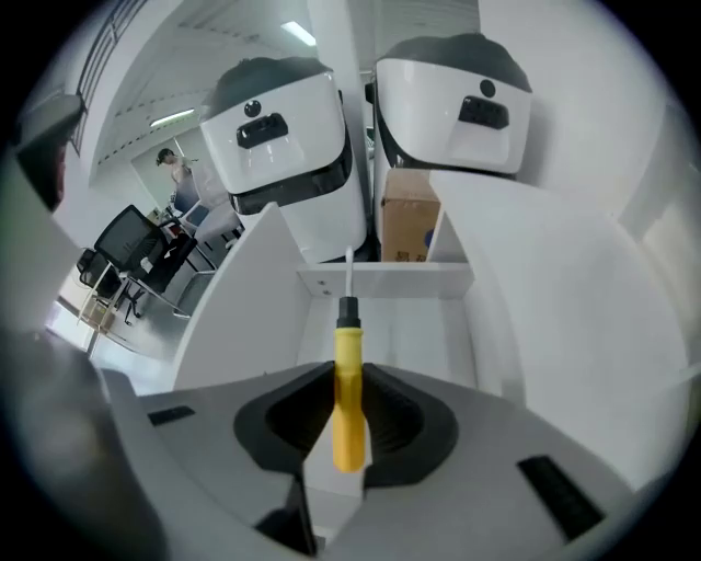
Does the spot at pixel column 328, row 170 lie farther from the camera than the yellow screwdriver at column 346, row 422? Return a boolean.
true

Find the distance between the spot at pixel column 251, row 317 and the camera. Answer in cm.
15.7 cm

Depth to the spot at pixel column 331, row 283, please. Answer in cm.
26.9 cm

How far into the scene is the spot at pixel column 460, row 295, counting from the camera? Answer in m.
0.264 m

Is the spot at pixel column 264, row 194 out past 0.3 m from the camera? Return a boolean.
true

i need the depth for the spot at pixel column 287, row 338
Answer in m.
0.228 m

